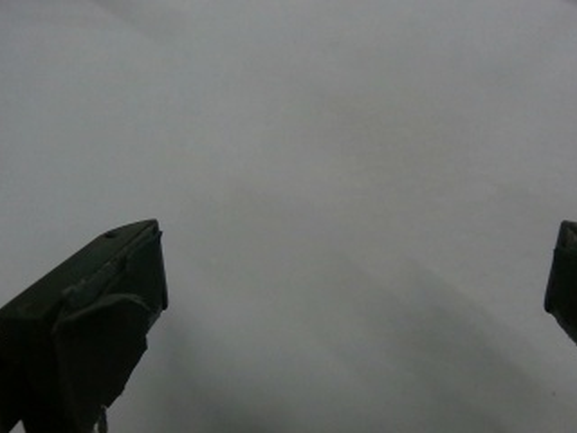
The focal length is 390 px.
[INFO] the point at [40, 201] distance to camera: 172 mm
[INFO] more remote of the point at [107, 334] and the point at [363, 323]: the point at [363, 323]
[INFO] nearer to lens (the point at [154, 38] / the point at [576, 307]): the point at [576, 307]
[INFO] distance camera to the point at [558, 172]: 142 mm
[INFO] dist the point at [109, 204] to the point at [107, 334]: 110 mm
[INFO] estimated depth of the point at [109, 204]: 166 mm
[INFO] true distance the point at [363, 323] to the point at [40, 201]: 142 mm
